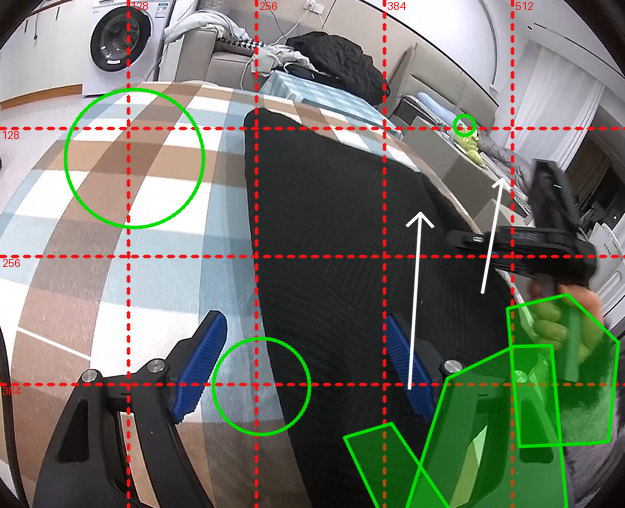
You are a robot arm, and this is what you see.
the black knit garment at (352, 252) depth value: 8.3 in.
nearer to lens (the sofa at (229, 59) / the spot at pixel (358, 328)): The spot at pixel (358, 328).
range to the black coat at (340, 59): 61.7 in.
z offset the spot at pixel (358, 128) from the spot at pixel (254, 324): 14.7 in.
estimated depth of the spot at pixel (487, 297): 9.3 in.
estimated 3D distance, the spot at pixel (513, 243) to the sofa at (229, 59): 71.0 in.
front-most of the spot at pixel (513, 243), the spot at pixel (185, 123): The spot at pixel (513, 243).
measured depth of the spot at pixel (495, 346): 7.7 in.
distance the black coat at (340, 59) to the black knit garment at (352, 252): 80.4 in.
